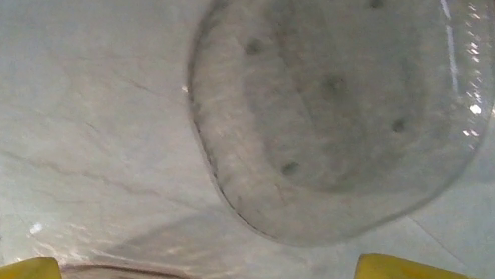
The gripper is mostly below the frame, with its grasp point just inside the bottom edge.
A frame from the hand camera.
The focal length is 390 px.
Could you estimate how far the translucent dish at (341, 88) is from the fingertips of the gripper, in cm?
About 13.5 cm.

